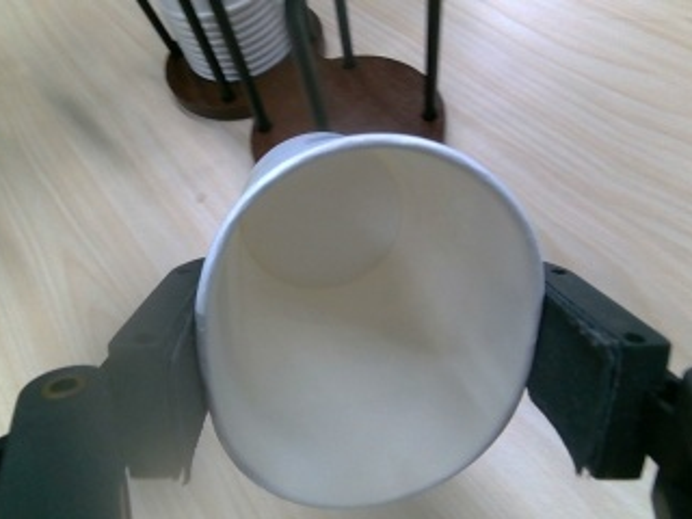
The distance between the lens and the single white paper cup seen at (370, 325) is 13.3 cm.
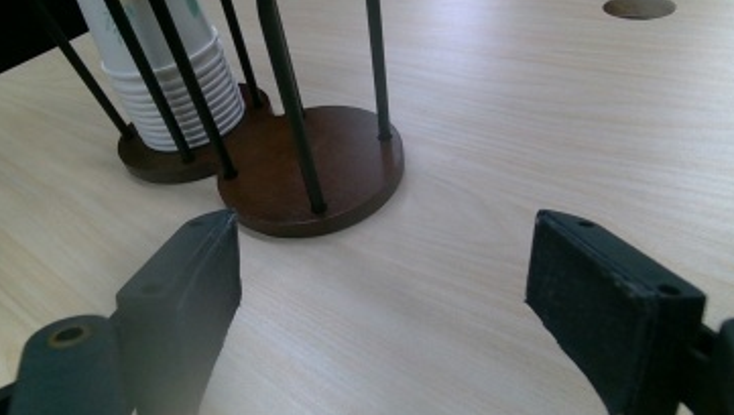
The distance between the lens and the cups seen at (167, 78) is 24.5 cm.
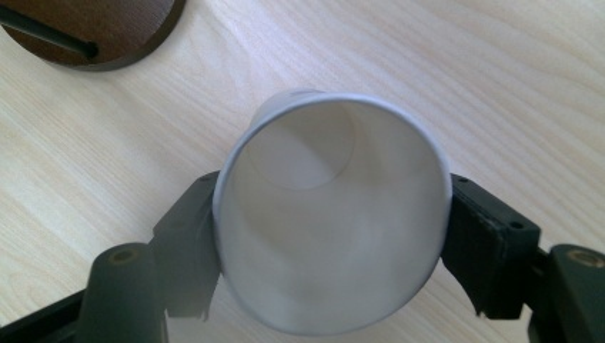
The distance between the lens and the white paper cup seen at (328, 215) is 13.6 cm.
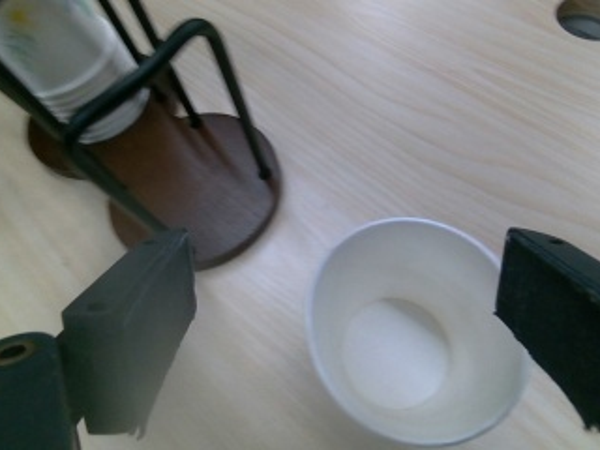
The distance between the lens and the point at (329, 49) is 29.6 cm.
